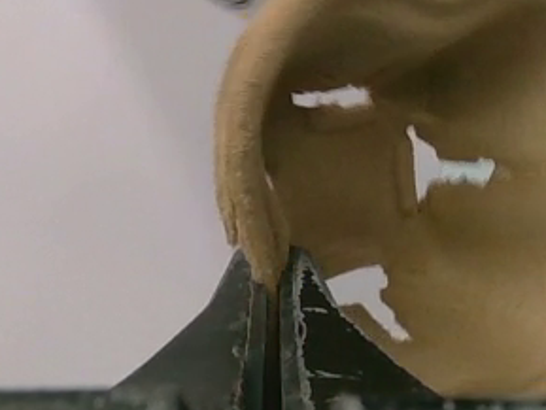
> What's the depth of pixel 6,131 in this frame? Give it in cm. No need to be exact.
67
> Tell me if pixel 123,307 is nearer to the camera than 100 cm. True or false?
true
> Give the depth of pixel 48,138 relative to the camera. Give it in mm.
685
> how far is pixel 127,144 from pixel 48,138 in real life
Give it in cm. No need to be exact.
8
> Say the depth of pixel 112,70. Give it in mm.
715
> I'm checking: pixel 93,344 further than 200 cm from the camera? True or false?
false
